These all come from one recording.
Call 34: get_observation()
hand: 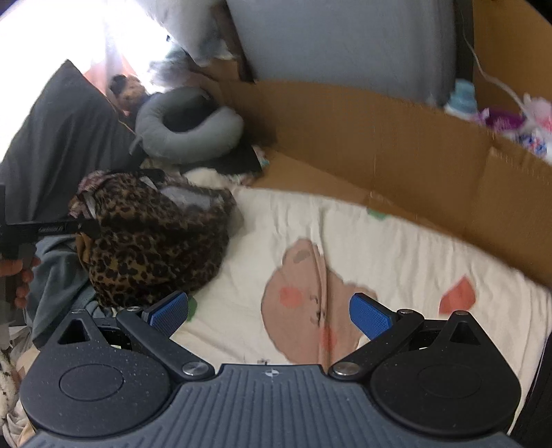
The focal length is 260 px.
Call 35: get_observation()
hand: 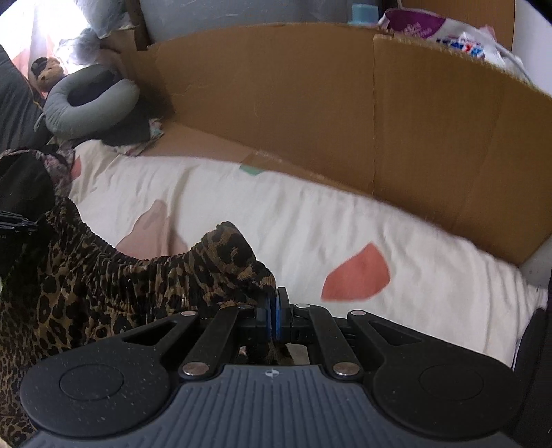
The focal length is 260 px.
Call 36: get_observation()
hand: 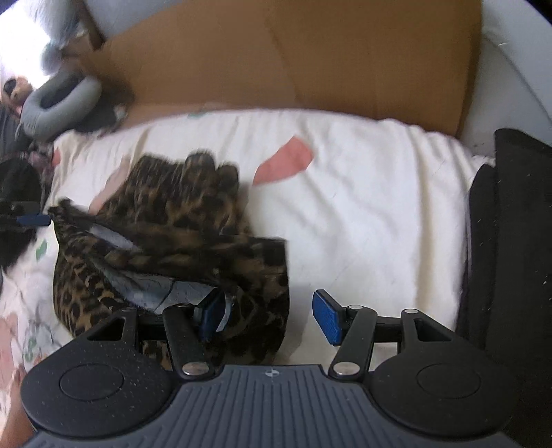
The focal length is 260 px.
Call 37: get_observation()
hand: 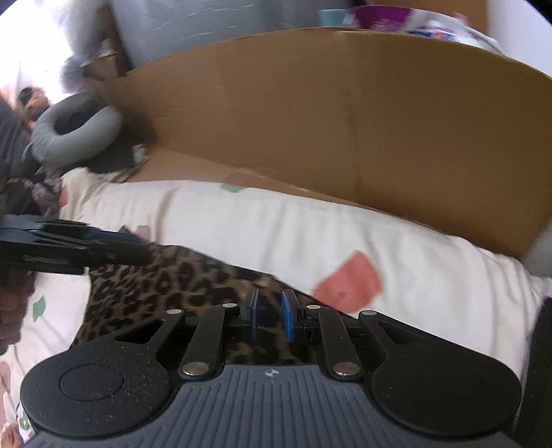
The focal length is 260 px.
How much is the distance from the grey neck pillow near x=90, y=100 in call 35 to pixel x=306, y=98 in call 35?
544 millimetres

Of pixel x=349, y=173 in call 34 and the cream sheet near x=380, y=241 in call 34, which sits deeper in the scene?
pixel x=349, y=173 in call 34

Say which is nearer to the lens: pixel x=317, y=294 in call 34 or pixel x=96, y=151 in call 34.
pixel x=317, y=294 in call 34

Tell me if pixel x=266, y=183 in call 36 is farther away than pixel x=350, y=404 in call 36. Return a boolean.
true

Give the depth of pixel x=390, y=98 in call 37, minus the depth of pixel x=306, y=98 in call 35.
-114 millimetres

